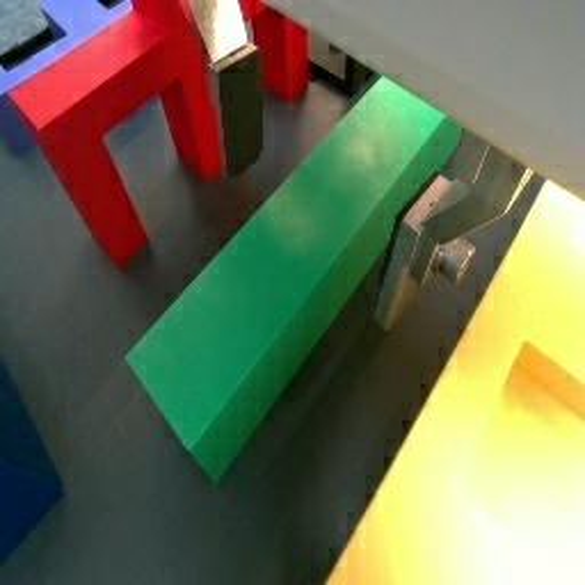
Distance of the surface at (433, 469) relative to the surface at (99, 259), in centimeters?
18.0 centimeters
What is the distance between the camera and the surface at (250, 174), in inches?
8.4 inches
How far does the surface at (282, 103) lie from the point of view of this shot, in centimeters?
24.0 centimeters
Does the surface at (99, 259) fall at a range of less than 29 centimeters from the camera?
yes
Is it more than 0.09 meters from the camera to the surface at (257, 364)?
yes
